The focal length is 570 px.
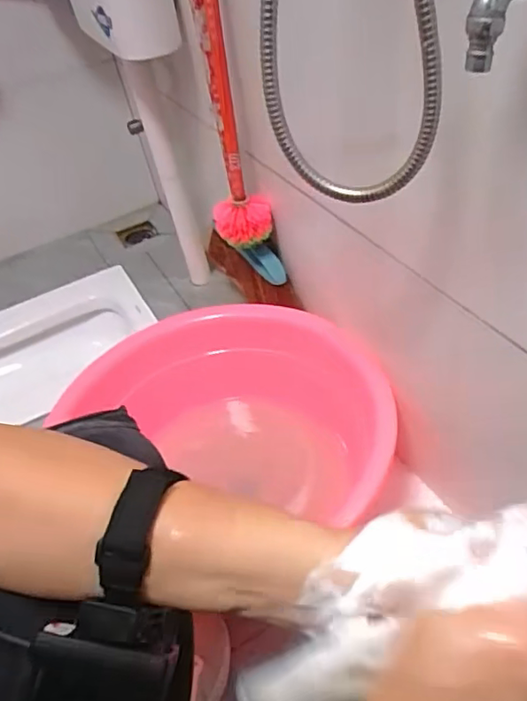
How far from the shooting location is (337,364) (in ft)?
3.00

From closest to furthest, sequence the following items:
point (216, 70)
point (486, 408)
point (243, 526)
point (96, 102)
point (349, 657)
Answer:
point (349, 657)
point (243, 526)
point (486, 408)
point (216, 70)
point (96, 102)

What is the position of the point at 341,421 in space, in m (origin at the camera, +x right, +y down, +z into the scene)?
(0.130, 0.118, 0.936)

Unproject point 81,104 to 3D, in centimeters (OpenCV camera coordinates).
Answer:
(-45.5, -61.9, 147.3)

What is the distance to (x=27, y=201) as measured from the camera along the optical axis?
1.55 meters

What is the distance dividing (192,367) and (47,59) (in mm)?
884

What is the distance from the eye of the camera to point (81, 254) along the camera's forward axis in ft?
5.21

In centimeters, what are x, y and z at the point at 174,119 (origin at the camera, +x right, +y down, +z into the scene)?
(-17.6, -46.3, 115.7)

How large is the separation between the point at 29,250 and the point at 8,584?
143.2cm

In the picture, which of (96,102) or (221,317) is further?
(96,102)

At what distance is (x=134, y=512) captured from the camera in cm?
30.7

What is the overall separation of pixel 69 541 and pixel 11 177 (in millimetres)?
1414

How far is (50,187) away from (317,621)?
151.8cm

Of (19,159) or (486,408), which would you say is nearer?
(486,408)

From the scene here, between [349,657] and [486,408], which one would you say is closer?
[349,657]

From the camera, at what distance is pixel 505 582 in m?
0.26

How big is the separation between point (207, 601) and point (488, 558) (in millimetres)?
146

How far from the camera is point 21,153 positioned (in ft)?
4.90

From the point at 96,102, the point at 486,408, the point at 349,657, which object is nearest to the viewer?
the point at 349,657

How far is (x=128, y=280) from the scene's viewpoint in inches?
55.54

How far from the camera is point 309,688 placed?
27.8 centimetres

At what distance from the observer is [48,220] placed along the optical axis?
159.3cm

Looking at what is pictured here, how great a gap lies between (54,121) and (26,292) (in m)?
0.44
